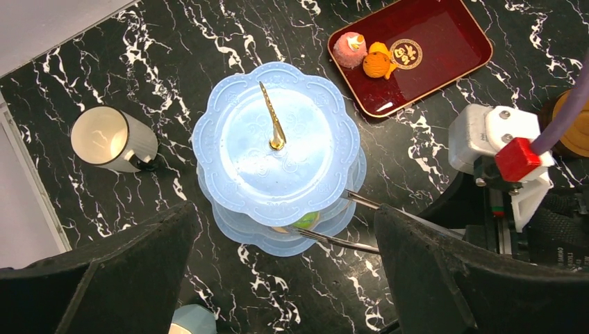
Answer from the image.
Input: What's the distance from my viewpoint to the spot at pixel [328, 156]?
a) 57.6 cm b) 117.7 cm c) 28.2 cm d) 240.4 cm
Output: c
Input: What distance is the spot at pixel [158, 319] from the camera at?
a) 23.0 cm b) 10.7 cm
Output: b
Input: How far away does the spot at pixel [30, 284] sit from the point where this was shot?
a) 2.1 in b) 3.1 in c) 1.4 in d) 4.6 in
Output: a
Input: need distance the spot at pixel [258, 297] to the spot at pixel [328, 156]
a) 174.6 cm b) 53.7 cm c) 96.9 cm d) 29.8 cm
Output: d
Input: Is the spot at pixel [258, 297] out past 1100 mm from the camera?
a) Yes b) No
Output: b
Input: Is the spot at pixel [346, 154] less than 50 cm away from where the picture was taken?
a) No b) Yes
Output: b
